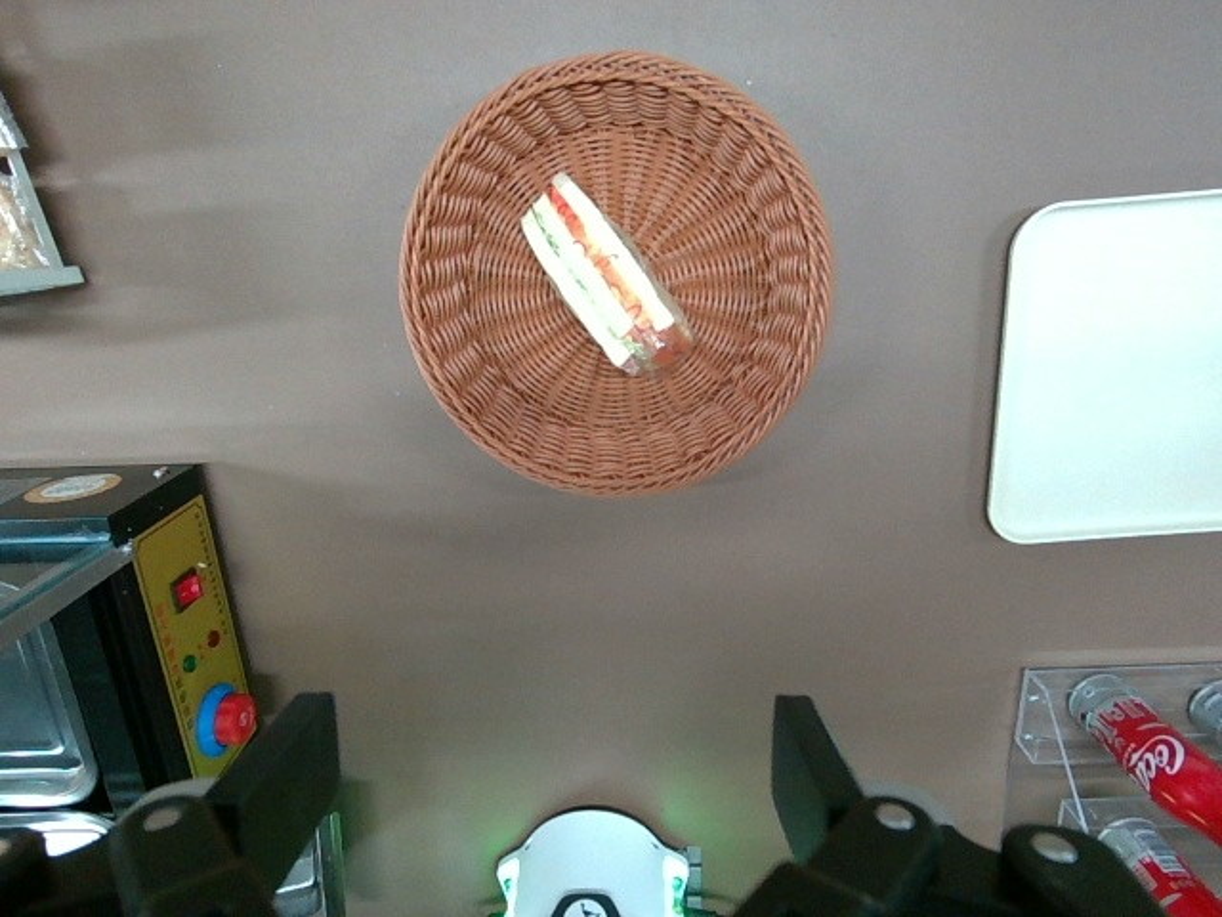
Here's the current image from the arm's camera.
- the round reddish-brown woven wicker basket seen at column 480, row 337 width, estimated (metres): 0.291
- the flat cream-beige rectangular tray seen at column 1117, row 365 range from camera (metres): 0.566
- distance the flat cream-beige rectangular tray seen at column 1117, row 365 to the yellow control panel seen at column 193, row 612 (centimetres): 74.6
